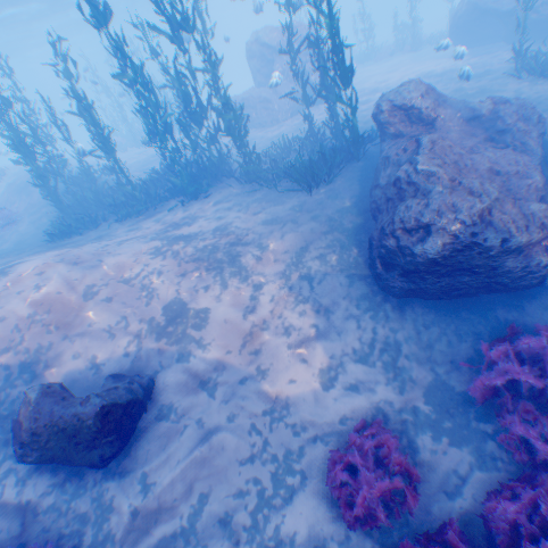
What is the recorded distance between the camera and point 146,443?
6340 millimetres

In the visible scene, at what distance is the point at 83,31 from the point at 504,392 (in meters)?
64.7

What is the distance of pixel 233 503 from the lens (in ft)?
18.0

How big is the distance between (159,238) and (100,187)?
27.6 feet

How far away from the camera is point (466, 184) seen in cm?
694

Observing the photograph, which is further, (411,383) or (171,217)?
(171,217)

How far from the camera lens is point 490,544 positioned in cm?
462

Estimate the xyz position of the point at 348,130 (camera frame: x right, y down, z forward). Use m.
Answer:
(2.20, -4.20, 10.77)

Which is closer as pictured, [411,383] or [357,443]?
[357,443]

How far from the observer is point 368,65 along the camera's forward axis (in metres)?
30.9

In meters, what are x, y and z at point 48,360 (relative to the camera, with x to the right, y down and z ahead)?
(-4.62, 1.80, 7.56)

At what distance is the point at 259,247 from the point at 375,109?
16.4 ft

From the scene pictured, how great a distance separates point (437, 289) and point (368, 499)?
13.4ft

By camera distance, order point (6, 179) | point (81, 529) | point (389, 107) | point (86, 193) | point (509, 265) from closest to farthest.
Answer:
point (81, 529), point (509, 265), point (389, 107), point (86, 193), point (6, 179)

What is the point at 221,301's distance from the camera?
802cm

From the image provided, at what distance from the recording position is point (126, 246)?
992 cm

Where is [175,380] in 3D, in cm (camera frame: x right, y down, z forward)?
(-189, 207, 703)

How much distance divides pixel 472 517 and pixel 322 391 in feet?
9.22

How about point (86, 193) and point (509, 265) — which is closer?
point (509, 265)

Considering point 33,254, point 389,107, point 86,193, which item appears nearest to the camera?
point 389,107

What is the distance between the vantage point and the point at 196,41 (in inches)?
443

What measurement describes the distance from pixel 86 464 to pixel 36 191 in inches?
705

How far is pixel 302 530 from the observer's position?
5.12 meters
